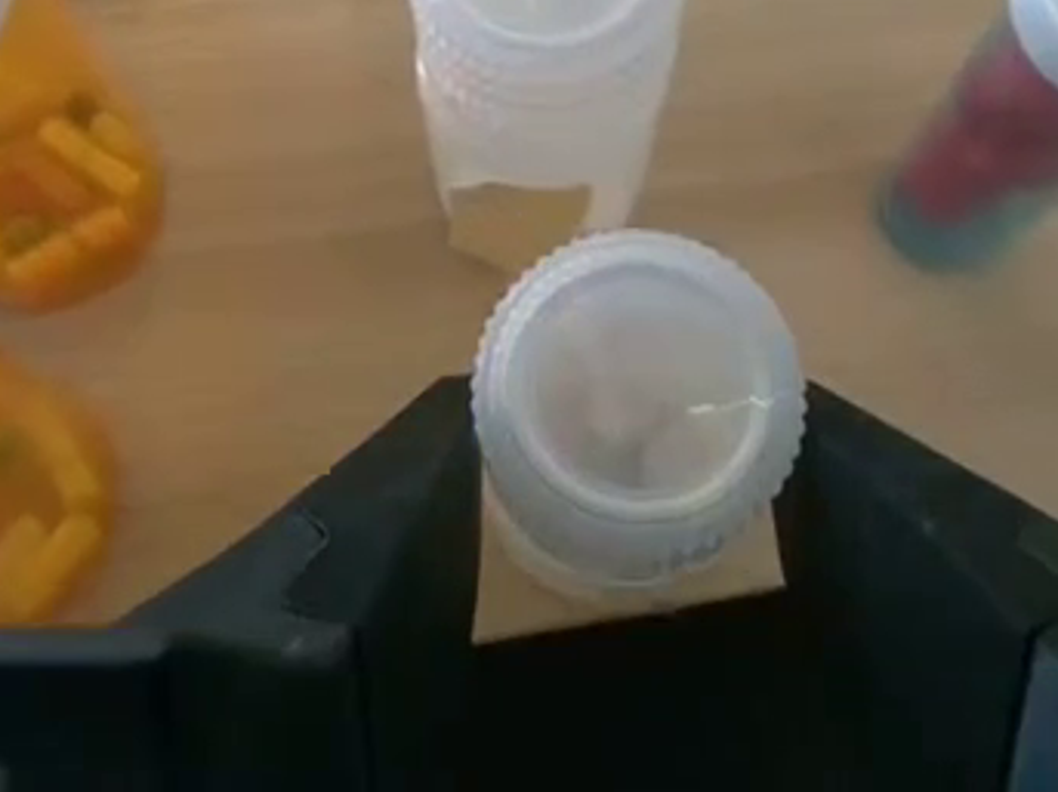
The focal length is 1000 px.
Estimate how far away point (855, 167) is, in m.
0.17
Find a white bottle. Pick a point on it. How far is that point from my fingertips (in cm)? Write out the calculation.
Where the fingertips would meet: at (628, 425), depth: about 11.0 cm
White bottle: at (640, 380), depth: about 9.5 cm
Ahead = object depth - fingertip depth = 9.5 - 11.0 = -1.5 cm
Right of the fingertips: about 0.0 cm
Down from the fingertips: about -0.7 cm
Straight-line distance = sqrt(ahead^2 + right^2 + down^2) = sqrt((-1.5)^2 + 0.0^2 + (-0.7)^2) = 1.7 cm
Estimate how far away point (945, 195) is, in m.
0.15
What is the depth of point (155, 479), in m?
0.15
